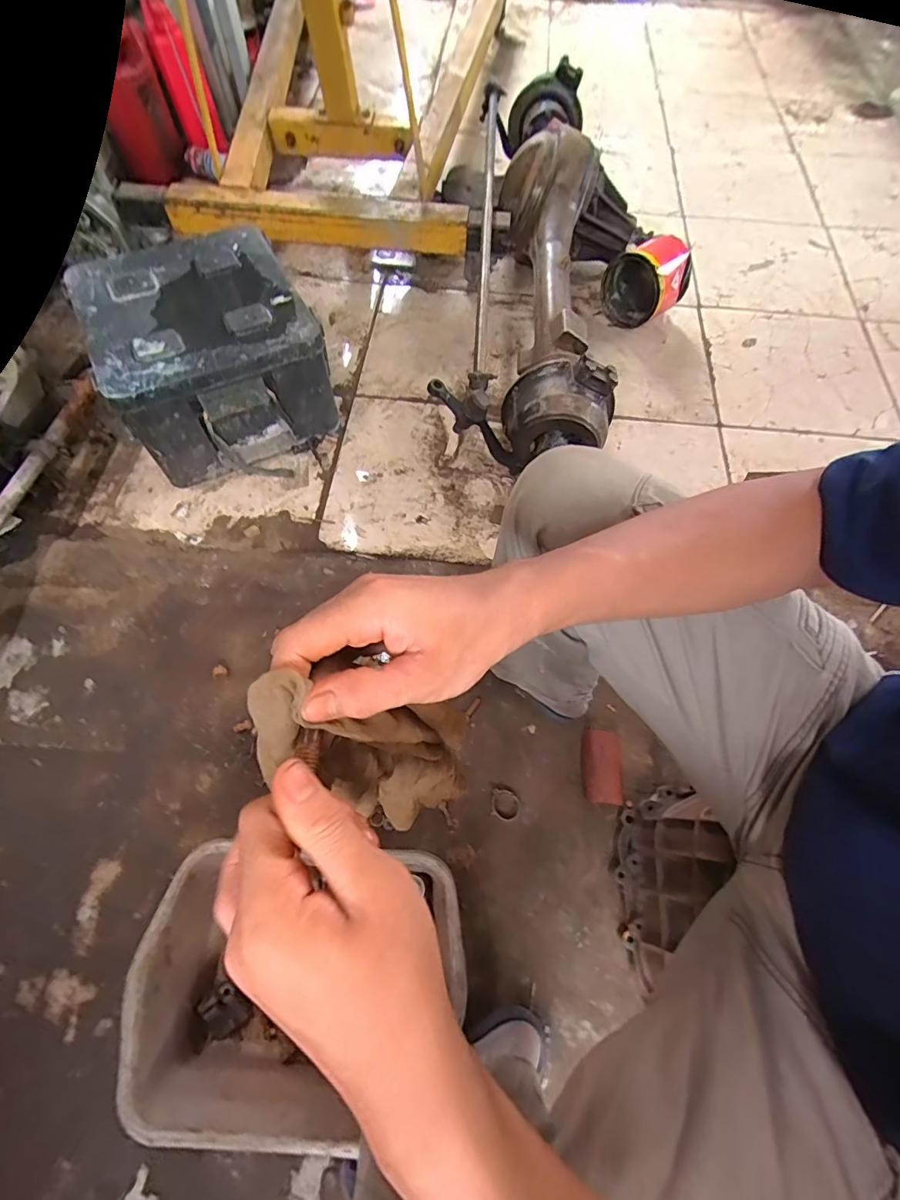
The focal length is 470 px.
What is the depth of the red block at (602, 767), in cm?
72.2
